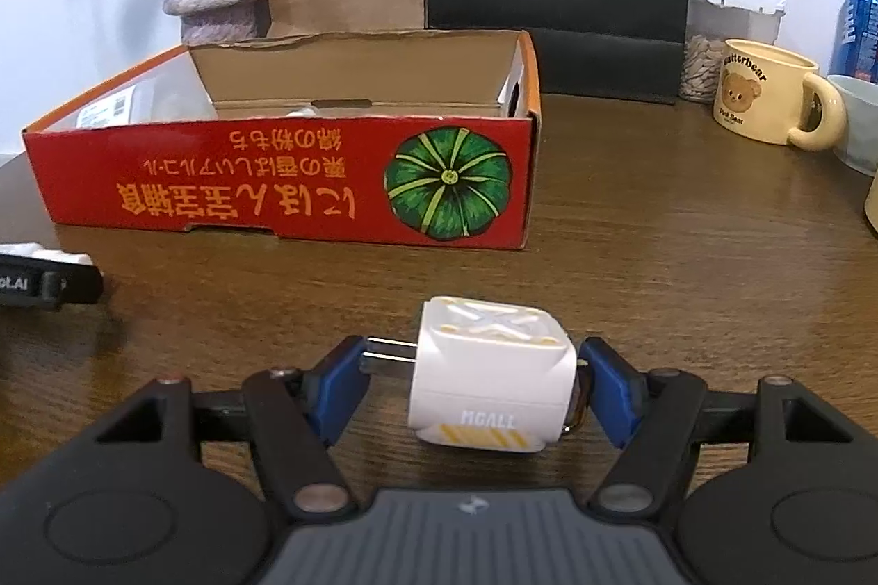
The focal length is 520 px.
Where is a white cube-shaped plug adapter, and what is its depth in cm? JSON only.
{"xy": [492, 380], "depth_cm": 11.7}
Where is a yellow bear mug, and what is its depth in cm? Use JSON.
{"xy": [770, 95], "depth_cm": 38.8}
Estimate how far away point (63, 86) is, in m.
0.708
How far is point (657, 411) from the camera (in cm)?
7.9
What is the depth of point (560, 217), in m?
0.290
